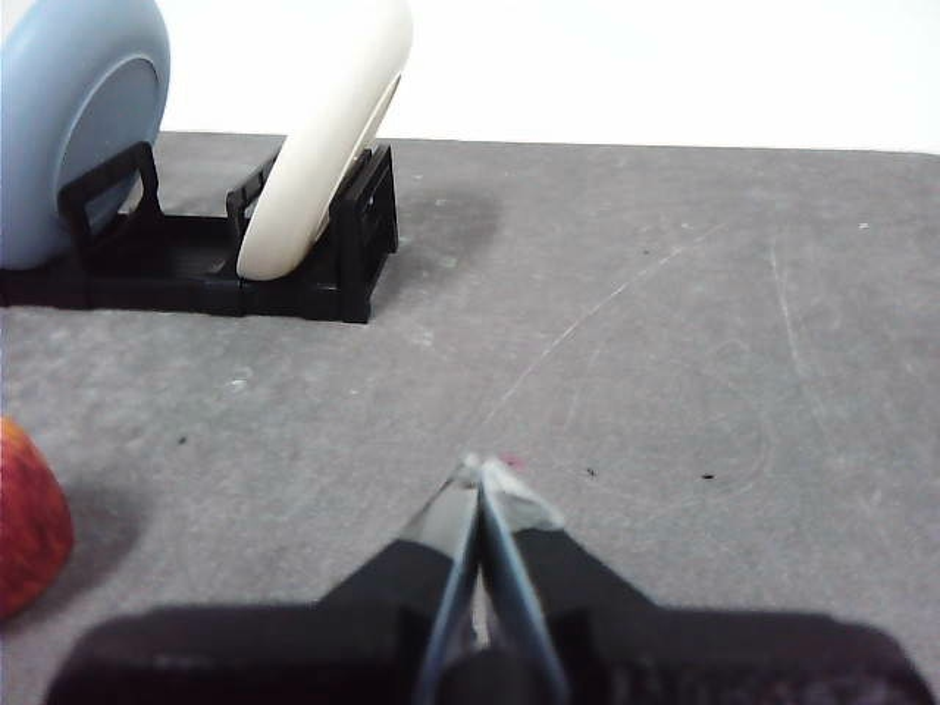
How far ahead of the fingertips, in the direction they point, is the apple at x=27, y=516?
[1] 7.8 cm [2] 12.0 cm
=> 1
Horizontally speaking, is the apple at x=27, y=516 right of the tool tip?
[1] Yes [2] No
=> 2
